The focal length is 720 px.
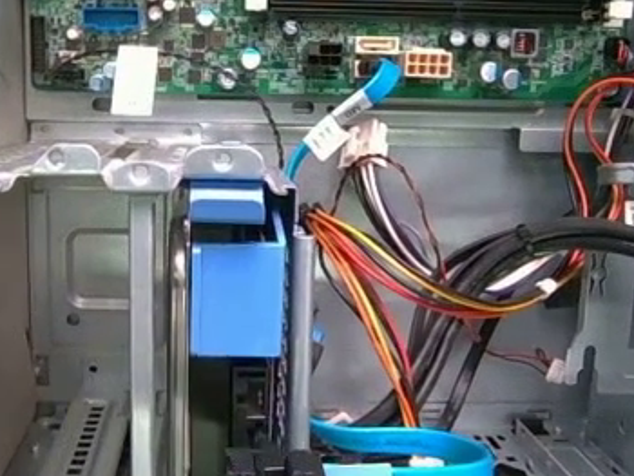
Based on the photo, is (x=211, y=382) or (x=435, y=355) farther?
(x=435, y=355)

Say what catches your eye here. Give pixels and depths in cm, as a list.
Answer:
- disk (240, 277): 15.9 cm

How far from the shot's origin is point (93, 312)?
311 millimetres

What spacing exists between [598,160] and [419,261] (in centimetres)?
9.4

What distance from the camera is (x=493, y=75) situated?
29.4cm

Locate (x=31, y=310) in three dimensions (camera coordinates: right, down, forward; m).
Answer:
(-0.126, 0.032, 0.305)

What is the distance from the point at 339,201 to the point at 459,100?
0.065m

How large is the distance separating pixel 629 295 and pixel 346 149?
12.0cm

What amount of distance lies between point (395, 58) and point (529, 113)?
66 mm

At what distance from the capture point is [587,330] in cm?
28.4

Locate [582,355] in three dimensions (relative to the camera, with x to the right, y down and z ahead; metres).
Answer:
(0.099, 0.044, 0.286)

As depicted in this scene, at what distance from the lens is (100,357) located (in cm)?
31.5

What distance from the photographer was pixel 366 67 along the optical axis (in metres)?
0.280

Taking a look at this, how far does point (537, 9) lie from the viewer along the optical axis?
0.295m

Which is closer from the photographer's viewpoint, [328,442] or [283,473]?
[283,473]

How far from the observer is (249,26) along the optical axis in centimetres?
28.3

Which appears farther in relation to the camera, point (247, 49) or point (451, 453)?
point (247, 49)

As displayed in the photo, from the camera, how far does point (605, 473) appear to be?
315mm
